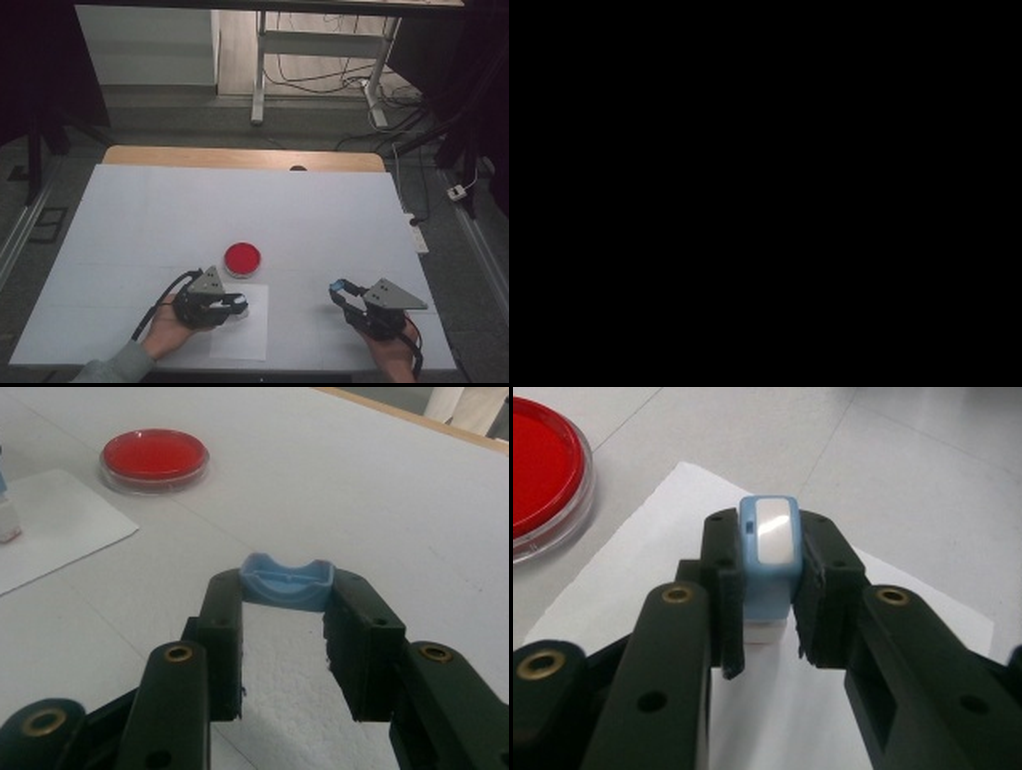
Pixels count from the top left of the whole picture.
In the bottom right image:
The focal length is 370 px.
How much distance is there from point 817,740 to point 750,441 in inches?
5.42

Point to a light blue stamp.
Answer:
[768, 540]

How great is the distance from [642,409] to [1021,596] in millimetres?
197

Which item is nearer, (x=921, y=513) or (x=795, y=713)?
(x=795, y=713)

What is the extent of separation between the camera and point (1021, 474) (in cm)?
21.1

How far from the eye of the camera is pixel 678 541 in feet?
0.478

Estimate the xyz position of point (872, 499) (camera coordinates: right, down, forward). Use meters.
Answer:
(0.050, -0.038, 0.180)

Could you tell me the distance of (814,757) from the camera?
0.118 m

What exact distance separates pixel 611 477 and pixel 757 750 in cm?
12.4

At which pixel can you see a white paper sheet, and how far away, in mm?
(659, 526), 147 mm

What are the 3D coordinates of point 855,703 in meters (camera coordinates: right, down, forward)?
(0.020, 0.028, 0.084)

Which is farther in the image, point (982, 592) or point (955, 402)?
point (955, 402)

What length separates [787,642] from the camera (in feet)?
0.444

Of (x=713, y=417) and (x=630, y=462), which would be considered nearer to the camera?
(x=630, y=462)

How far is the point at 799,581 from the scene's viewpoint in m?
0.099

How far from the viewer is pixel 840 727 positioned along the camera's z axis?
125mm

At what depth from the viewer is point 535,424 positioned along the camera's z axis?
0.144 m

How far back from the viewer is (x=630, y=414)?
0.576 feet

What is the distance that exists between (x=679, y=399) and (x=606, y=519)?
84mm
